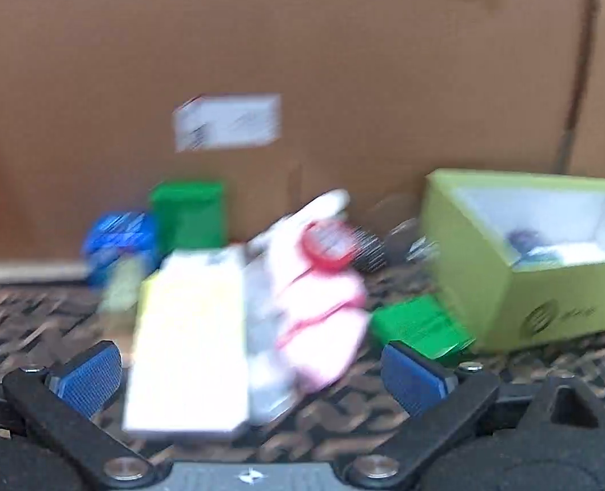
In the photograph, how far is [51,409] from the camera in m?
0.07

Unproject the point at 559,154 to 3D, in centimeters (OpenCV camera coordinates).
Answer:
(31.3, -10.8, 44.7)

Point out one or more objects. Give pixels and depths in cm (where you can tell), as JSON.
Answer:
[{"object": "pink-and-white cloth", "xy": [313, 318], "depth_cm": 29.4}, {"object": "big cardboard box", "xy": [256, 25], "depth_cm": 30.5}, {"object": "pale yellow-white packet", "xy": [187, 345]}, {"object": "green carton", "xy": [191, 214], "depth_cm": 35.7}, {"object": "flat green packet", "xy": [418, 325], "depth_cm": 30.9}, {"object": "open lime-green box", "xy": [559, 294], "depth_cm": 27.5}]

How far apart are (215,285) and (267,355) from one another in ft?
0.27

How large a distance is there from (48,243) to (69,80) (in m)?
0.16

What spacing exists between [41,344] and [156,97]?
0.21m

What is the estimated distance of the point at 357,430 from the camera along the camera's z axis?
0.25 metres

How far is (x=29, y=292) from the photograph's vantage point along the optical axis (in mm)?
319

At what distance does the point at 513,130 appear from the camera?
41.4 cm

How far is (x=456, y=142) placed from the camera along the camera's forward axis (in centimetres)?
40.6

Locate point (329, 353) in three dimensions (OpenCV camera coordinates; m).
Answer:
(0.018, 0.070, 0.275)

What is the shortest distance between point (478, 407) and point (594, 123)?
20.54 inches

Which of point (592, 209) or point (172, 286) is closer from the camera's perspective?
point (172, 286)

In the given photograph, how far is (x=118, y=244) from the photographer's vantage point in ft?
1.06

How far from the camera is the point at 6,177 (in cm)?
31.0

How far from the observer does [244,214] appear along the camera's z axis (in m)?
0.39

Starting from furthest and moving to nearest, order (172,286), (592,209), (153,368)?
1. (592,209)
2. (172,286)
3. (153,368)

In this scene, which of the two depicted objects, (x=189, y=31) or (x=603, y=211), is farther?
(x=603, y=211)
